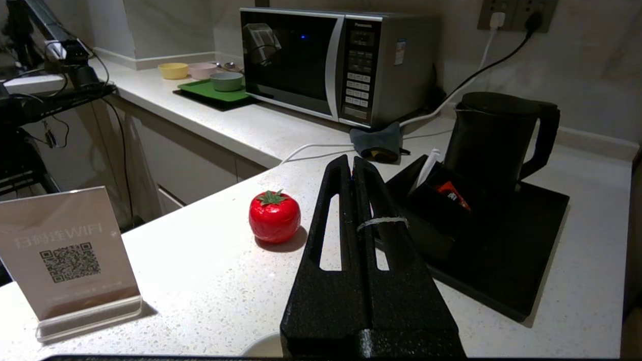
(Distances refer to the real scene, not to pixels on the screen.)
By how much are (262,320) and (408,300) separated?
0.35 meters

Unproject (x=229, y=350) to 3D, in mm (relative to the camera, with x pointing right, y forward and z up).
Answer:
(-97, 346, -180)

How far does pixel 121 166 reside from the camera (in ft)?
4.91

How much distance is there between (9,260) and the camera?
320 mm

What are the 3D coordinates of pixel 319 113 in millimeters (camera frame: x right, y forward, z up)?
(-4, 910, 182)

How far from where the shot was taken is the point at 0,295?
39.6 cm

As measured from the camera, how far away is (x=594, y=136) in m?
0.83

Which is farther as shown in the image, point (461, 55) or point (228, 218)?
point (461, 55)

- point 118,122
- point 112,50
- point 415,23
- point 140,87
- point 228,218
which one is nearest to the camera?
point 228,218

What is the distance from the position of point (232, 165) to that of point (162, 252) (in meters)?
0.48

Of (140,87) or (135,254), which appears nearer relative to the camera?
(135,254)

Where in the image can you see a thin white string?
[382, 220]

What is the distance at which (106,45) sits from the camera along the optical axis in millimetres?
1587

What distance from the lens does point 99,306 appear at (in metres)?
0.38

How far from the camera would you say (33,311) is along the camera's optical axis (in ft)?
1.25

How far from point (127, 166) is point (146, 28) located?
2.100 feet

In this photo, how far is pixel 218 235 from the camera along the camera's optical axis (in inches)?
20.24

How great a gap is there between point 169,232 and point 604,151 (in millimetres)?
1011
